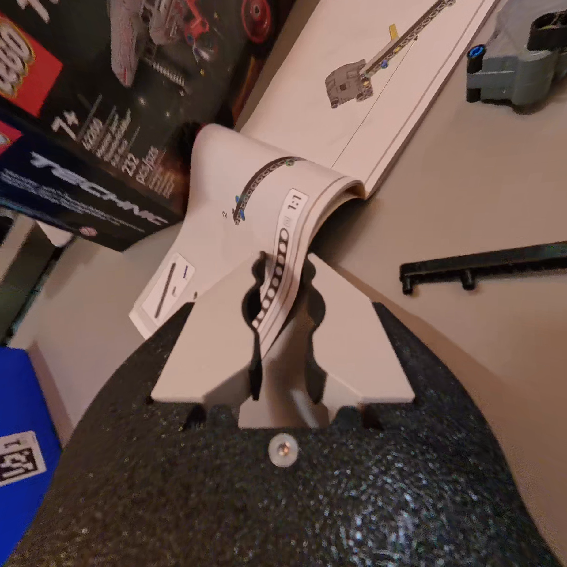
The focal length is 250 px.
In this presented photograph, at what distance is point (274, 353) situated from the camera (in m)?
0.15

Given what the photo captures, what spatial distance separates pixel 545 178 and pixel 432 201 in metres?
0.04

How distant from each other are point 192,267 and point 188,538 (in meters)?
0.17

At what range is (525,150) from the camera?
0.388ft

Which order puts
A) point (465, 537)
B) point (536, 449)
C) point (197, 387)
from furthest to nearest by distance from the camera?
1. point (536, 449)
2. point (197, 387)
3. point (465, 537)

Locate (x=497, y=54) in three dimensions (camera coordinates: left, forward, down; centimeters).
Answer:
(-9.6, 10.9, -10.3)

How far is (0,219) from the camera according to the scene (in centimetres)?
52.5

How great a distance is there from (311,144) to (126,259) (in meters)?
0.20

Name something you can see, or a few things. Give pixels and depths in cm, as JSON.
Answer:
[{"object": "black set box", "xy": [87, 97], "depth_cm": 13.5}, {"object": "open instruction booklet", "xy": [310, 97], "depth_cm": 18.0}, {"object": "blue bin", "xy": [13, 416], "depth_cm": 21.6}]

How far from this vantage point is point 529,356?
103 millimetres

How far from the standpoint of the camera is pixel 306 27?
0.647ft

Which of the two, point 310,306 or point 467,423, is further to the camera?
point 310,306

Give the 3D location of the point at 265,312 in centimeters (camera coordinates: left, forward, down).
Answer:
(1.1, 14.6, 1.7)

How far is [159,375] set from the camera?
2.73 inches

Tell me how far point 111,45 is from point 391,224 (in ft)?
0.60

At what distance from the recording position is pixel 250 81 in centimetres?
20.7

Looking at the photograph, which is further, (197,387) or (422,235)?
(422,235)

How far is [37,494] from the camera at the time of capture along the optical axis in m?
0.18
